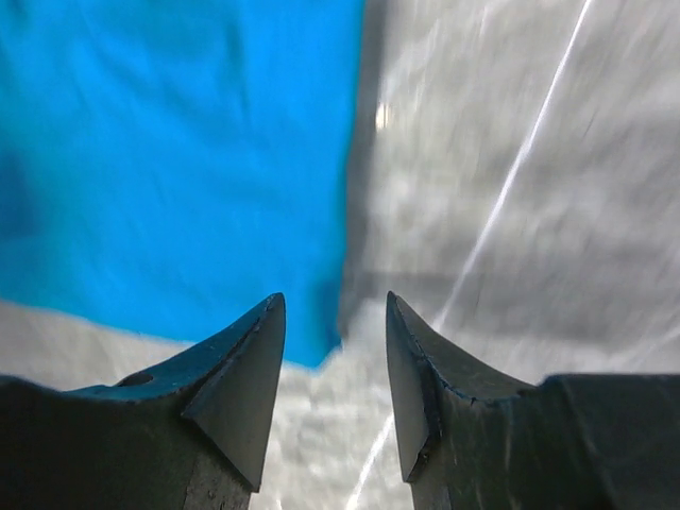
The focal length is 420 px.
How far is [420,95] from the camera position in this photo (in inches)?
6.47

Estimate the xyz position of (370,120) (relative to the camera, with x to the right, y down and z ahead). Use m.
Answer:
(0.009, -0.054, 0.171)

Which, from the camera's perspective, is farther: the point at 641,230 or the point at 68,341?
the point at 68,341

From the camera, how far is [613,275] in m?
0.161

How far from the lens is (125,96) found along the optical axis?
186mm

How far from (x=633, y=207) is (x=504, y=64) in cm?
7.2

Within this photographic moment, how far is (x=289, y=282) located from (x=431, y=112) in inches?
3.64

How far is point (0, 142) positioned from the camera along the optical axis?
0.216 m

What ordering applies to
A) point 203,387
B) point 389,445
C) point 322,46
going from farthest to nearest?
point 389,445, point 322,46, point 203,387

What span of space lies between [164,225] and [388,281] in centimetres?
10.9

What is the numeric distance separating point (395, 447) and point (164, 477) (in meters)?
0.166

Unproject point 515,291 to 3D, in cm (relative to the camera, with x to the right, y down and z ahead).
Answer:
(6.9, 1.6, 17.2)

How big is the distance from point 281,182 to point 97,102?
0.101 m

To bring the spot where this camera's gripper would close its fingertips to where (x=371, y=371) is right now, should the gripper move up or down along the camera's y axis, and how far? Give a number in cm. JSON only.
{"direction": "down", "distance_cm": 3.8}

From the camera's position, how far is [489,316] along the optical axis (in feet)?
0.583

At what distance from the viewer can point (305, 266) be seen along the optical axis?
0.180 metres

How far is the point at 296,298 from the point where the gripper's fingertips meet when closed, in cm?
4.0

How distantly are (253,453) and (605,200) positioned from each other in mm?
148

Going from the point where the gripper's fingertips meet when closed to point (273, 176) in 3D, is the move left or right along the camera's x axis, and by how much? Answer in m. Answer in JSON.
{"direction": "left", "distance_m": 0.026}

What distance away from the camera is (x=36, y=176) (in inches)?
8.40

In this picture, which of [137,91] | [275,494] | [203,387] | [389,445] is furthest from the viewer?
[275,494]

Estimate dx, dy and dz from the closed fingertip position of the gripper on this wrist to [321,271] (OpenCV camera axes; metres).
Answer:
(-0.006, -0.010, 0.030)

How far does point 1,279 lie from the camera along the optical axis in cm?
22.3

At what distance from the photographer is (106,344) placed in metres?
0.239

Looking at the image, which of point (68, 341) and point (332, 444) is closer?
point (332, 444)

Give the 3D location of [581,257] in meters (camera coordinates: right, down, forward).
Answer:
(0.091, 0.002, 0.163)
